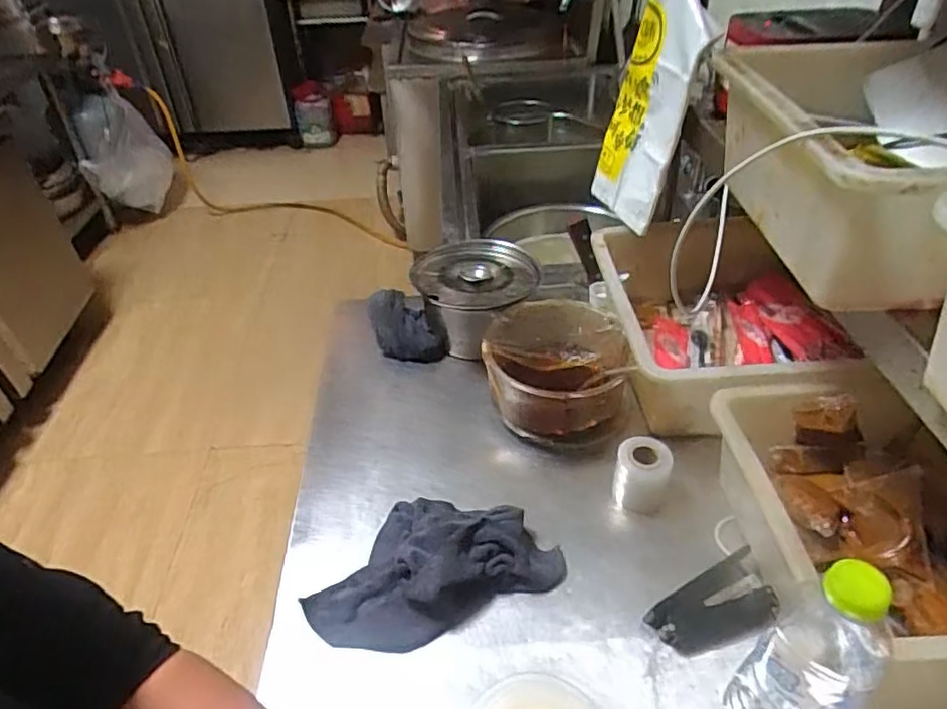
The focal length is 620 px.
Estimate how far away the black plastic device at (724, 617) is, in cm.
55.4
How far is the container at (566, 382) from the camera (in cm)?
75.5
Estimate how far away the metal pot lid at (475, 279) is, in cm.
84.6
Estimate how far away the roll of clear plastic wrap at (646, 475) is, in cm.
65.5
